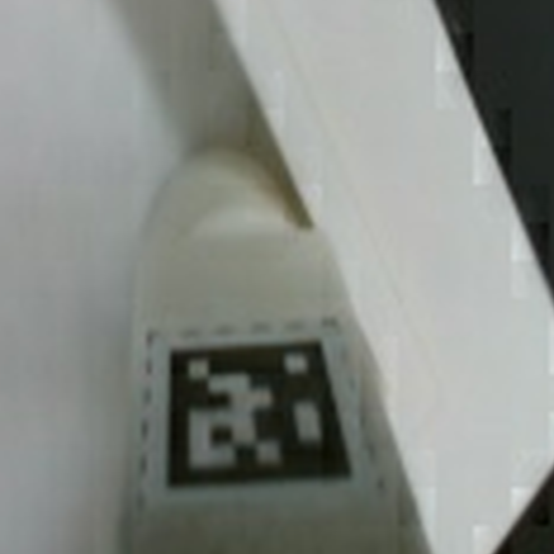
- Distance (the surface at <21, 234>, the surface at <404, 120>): 0.07 m
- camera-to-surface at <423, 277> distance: 0.13 m
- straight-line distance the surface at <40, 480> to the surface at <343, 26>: 0.08 m
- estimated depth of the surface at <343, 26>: 0.12 m
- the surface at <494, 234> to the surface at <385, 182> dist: 0.02 m
